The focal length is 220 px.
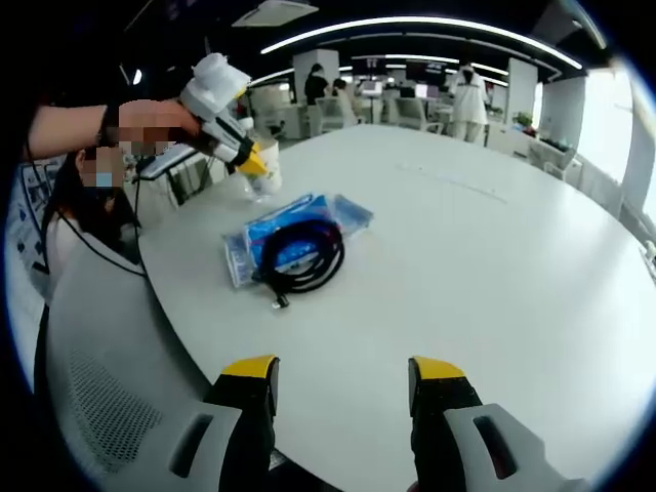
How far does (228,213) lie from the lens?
407mm

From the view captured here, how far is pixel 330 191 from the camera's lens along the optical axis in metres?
0.43

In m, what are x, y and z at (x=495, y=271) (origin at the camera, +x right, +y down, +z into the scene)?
(0.221, 0.023, 0.245)

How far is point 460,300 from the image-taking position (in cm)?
22.0

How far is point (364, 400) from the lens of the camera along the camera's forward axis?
15.6cm

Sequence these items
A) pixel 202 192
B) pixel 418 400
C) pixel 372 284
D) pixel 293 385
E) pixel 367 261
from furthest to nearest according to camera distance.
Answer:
pixel 202 192
pixel 367 261
pixel 372 284
pixel 293 385
pixel 418 400

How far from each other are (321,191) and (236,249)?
226mm

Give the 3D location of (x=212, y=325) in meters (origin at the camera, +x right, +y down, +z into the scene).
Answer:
(-0.149, 0.084, 0.218)

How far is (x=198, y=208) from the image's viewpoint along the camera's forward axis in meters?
0.45

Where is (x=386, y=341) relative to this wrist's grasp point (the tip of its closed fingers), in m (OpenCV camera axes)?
(0.036, 0.030, 0.069)

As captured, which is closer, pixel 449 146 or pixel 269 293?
pixel 269 293

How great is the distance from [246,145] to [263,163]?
4.3 centimetres

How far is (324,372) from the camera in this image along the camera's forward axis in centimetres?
17.8

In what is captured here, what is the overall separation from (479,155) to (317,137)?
671 mm

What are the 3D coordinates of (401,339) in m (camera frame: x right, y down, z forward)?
(0.062, 0.084, 0.196)

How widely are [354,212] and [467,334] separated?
230 mm

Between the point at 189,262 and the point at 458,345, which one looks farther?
the point at 189,262

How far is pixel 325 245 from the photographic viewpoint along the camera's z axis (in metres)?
0.28

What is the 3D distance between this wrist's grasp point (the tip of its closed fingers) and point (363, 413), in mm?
82

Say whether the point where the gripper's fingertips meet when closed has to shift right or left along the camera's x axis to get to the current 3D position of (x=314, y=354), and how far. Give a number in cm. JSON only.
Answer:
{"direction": "left", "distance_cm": 3.4}

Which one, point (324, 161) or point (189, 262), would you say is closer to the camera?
point (189, 262)

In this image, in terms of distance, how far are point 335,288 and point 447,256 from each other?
0.523 feet

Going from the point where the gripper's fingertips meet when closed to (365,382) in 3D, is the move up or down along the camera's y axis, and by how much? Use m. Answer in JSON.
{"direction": "down", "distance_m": 0.059}

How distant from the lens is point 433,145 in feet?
2.30

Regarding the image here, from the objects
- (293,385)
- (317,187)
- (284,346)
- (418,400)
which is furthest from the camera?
(317,187)

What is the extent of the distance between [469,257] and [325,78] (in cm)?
334.7

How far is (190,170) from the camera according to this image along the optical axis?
4.894 feet
